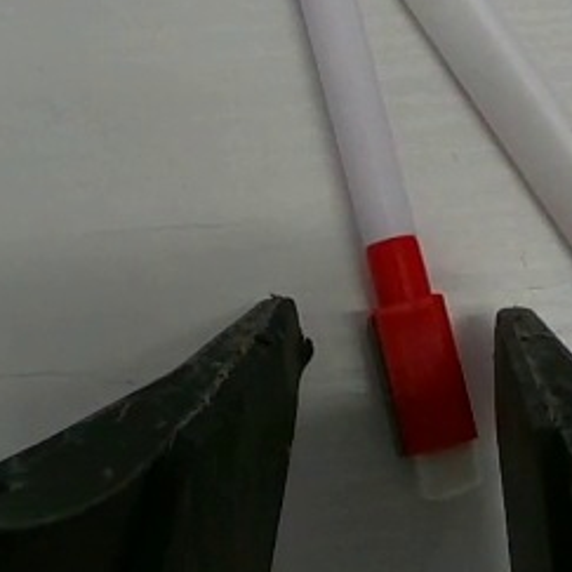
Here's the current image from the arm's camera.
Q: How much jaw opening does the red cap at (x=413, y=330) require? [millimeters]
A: approx. 12 mm
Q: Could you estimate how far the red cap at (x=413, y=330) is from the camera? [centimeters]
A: approx. 15.0 cm
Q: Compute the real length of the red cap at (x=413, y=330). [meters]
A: approx. 0.035 m
